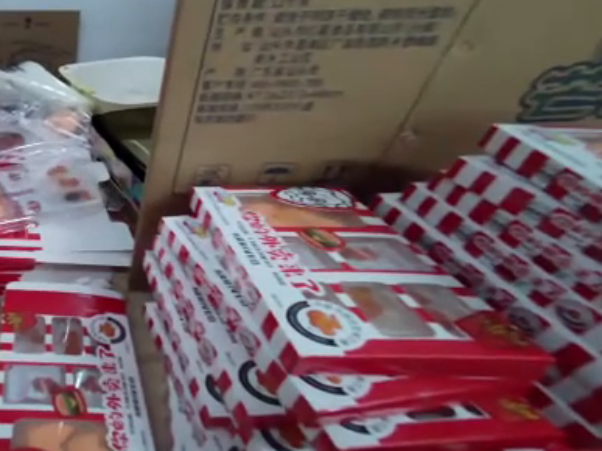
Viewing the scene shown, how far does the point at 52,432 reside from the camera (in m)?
0.402

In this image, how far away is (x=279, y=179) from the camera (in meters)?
0.505

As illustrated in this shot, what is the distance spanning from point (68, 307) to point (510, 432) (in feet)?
1.206

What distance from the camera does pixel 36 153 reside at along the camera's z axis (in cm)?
66.4

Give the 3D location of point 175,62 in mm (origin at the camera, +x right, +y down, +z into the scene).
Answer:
(-72, -155, 357)

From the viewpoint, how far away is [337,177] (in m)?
0.531

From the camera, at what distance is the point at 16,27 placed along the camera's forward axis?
1.605 metres

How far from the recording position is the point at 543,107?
55.3 cm

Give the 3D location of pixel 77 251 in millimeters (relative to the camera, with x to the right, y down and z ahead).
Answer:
(-228, 54, 554)

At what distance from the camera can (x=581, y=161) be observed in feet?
1.346

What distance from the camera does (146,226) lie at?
0.495 m

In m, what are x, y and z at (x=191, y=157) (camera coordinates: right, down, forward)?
(-0.078, -0.072, 0.443)

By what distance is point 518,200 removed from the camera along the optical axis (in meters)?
0.429

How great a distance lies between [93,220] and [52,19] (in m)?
1.585

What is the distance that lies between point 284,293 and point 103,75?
28.83 inches
